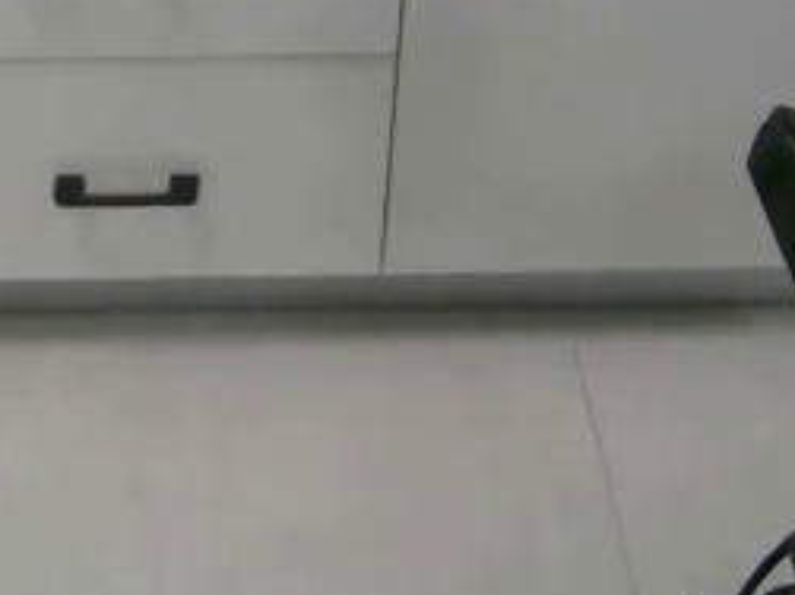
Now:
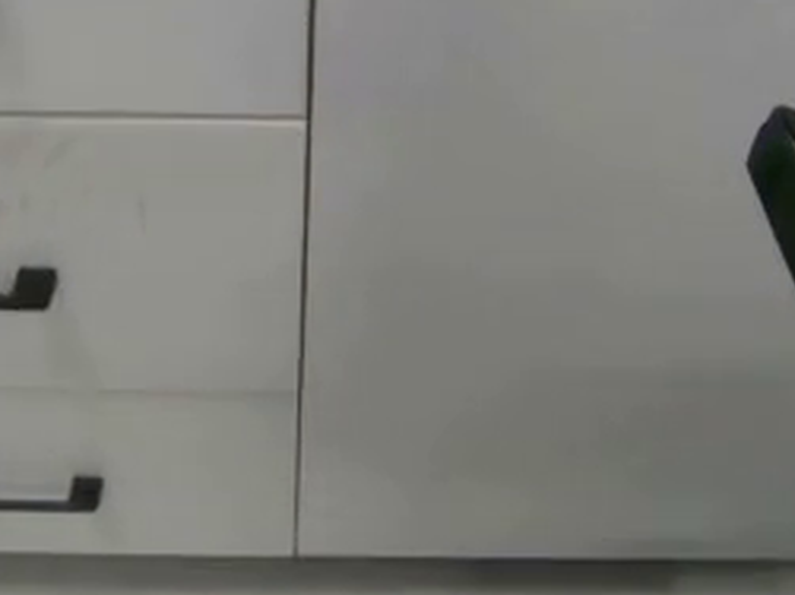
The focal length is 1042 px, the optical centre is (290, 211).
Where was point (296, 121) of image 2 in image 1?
out of view
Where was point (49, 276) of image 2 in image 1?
out of view
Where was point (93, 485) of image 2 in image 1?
[190, 183]
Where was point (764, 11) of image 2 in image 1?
out of view
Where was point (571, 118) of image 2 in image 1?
out of view
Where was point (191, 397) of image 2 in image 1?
[291, 63]
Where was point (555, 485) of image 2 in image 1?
[636, 172]
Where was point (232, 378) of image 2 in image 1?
[332, 36]
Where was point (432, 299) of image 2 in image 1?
out of view
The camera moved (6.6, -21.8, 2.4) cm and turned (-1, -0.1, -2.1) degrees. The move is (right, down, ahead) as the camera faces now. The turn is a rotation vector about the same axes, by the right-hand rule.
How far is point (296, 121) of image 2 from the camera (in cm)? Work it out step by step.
Same point in image 1: out of view, so can't triangulate
Depth ≈ 48.0 cm
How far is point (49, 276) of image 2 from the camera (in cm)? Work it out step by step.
Same point in image 1: out of view, so can't triangulate
Depth ≈ 55.1 cm
